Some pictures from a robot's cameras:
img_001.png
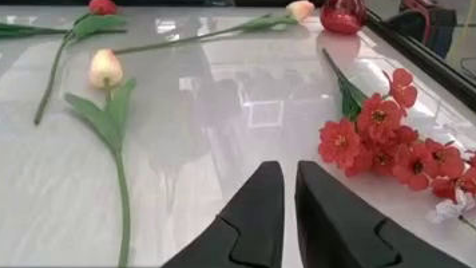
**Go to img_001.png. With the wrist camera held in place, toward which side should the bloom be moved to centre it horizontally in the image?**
Left.

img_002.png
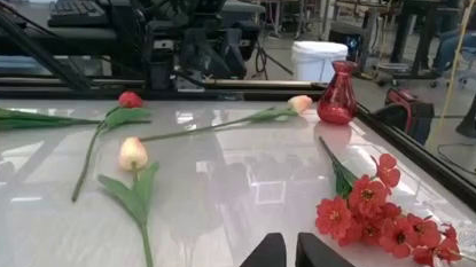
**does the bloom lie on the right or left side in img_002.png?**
Right.

